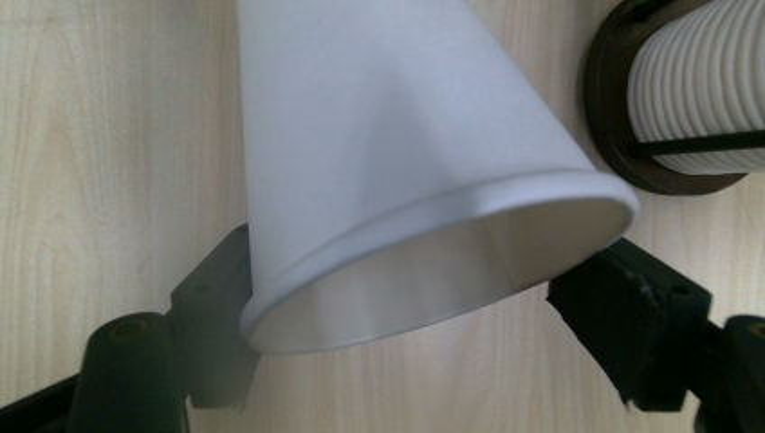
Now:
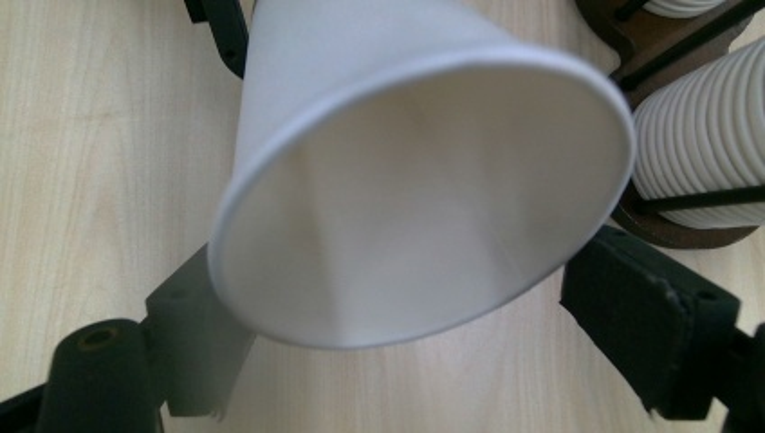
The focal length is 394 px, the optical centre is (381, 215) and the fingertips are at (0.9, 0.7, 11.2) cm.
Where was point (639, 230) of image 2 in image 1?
[630, 173]
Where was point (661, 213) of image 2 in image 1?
[655, 157]
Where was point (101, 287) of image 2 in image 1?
[62, 218]
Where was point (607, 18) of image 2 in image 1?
out of view
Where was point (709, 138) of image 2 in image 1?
[722, 77]
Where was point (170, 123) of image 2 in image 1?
[128, 34]
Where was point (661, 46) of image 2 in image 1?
out of view
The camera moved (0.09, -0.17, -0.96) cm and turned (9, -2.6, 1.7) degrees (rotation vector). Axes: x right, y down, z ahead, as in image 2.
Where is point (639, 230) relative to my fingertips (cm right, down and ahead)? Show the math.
Same point in image 1: (630, 173)
Lens distortion: small
With the camera's turn undone = (630, 173) rotated by (-9, 2.6, -1.7) degrees = (654, 227)
Shift in x = 654 - 639 = 15 px
Pixels from centre = 654 - 381 = 273 px
Depth = (focal length · move right - pixels from centre · move ahead) / shift = (394 · 0.09 - 273 · (-0.96)) / 15 = (35.46 - (-262.08)) / 15 = 297.54 / 15 = 19.8 cm
Right of the camera ≈ 13.1 cm
Down from the camera ≈ 0.7 cm
Offset = (right, down, depth) - fingertips = (13.1, 0.7, 19.8) - (0.9, 0.7, 11.2) = (12.2, 0.0, 8.6) cm
Between the fingers? no
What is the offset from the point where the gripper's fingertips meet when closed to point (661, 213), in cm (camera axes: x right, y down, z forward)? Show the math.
Same point in image 1: (655, 157)
Lens distortion: small
With the camera's turn undone = (655, 157) rotated by (-9, 2.6, -1.7) degrees = (678, 210)
Shift in x = 678 - 661 = 17 px
Pixels from centre = 678 - 381 = 297 px
Depth = (focal length · move right - pixels from centre · move ahead) / shift = (394 · 0.09 - 297 · (-0.96)) / 17 = (35.46 - (-285.12)) / 17 = 320.58 / 17 = 18.9 cm
Right of the camera = (x - centre x) · depth / focal length = (661 - 381) · 18.9 / 394 = 13.4 cm
Down from the camera = (y - centre y) · depth / focal length = (213 - 215) · 18.9 / 394 = -0.1 cm
Offset = (right, down, depth) - fingertips = (13.4, -0.1, 18.9) - (0.9, 0.7, 11.2) = (12.5, -0.8, 7.7) cm
Between the fingers? no
